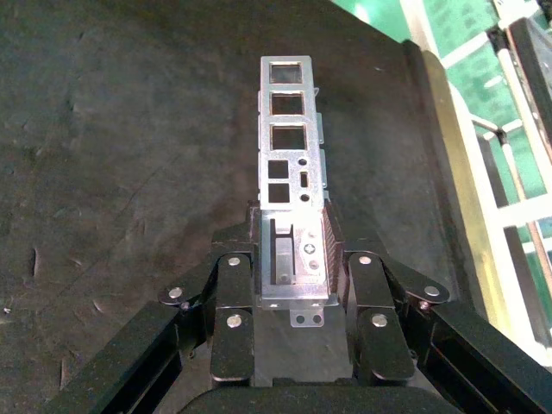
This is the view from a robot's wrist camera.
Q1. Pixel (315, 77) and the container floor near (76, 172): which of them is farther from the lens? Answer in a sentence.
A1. Pixel (315, 77), it's more distant.

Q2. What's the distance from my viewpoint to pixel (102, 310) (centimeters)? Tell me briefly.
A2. Maybe 14.9 cm.

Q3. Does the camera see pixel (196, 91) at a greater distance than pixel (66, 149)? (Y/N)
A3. Y

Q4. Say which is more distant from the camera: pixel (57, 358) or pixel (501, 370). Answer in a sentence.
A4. Pixel (57, 358), it's more distant.

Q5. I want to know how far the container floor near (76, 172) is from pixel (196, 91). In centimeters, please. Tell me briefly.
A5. About 8.1 cm apart.

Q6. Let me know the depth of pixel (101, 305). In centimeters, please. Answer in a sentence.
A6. It's 15.0 cm away.

